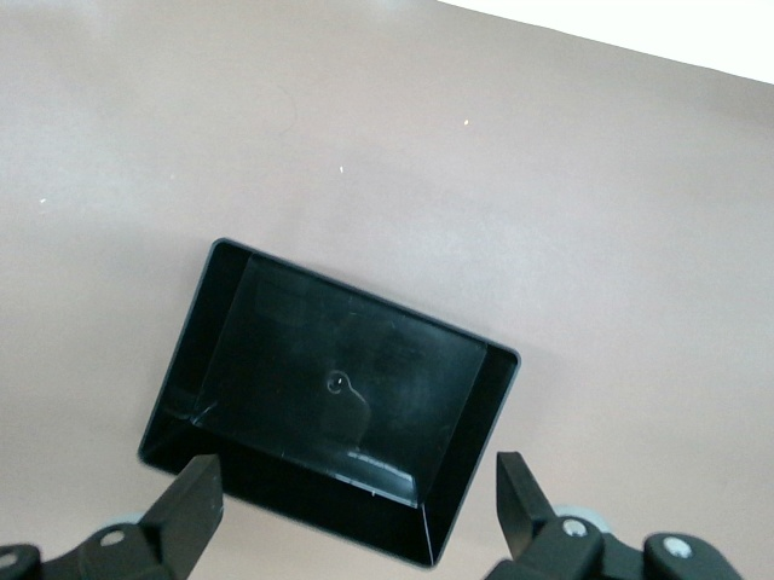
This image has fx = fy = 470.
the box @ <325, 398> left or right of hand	Left.
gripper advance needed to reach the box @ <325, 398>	15 inches.
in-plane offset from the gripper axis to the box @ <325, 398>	Left by 2 inches and down by 4 inches.
